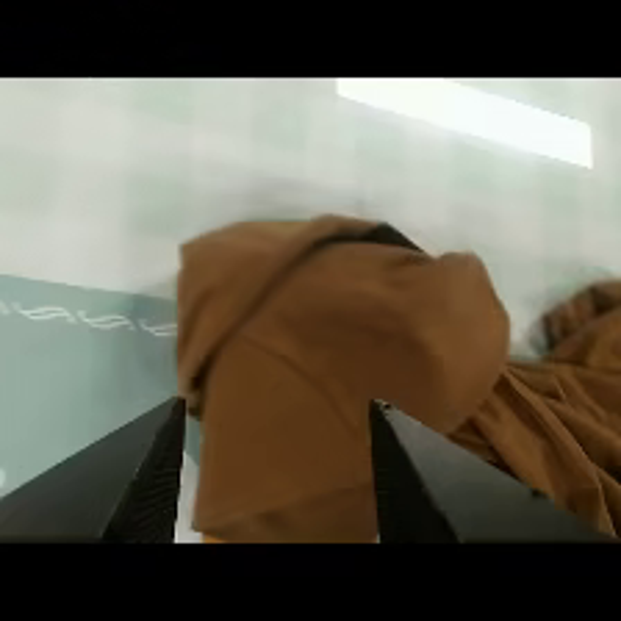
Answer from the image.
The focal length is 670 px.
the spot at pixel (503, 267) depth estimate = 49.5 cm.
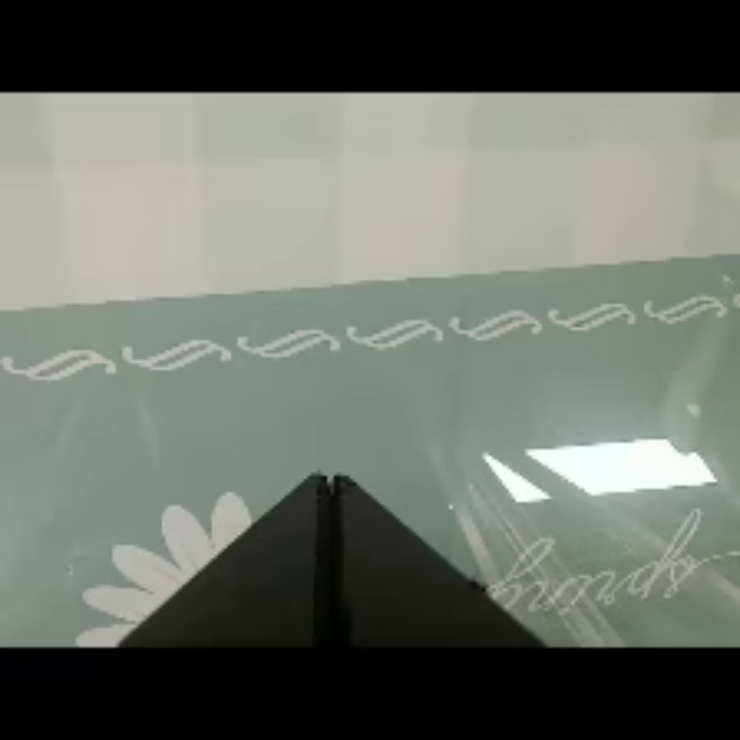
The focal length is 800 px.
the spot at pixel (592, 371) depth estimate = 28.4 cm.
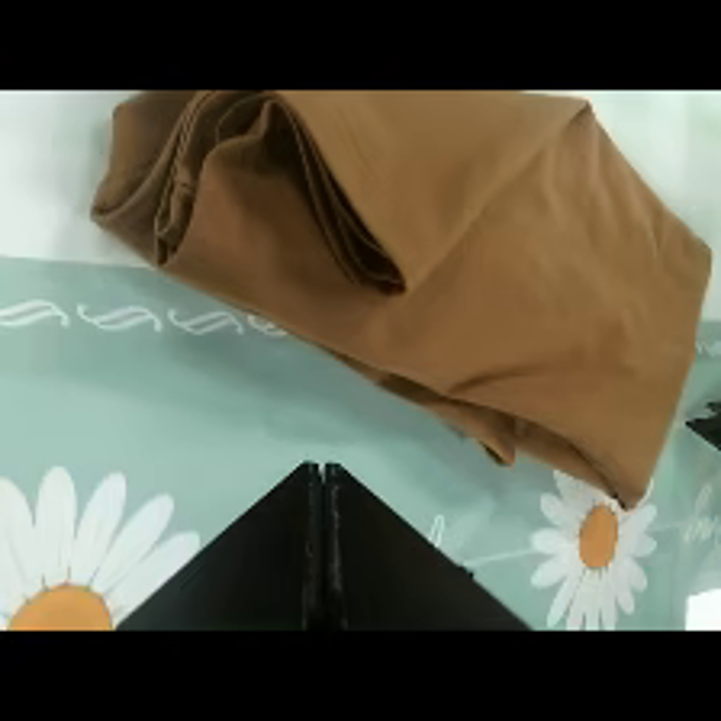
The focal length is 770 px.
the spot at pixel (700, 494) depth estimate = 52.0 cm.
